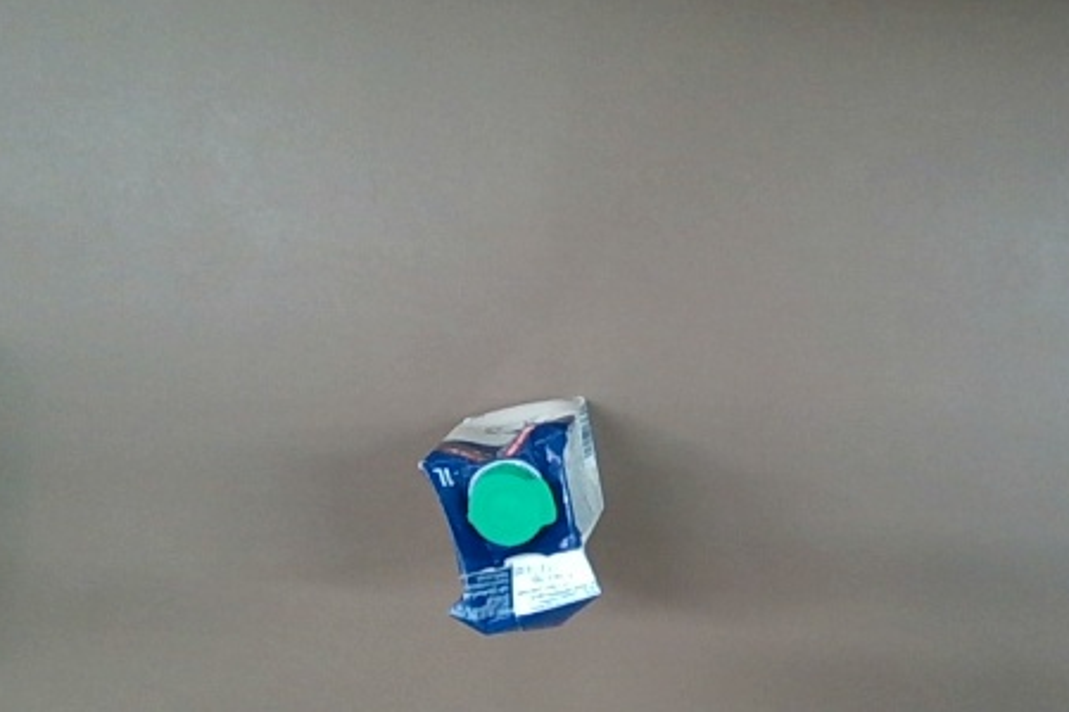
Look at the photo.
### Grasp planning: width of the green cap?
3.4 centimeters

### What depth would a depth sensor at the camera report for the green cap?
36.7 centimeters

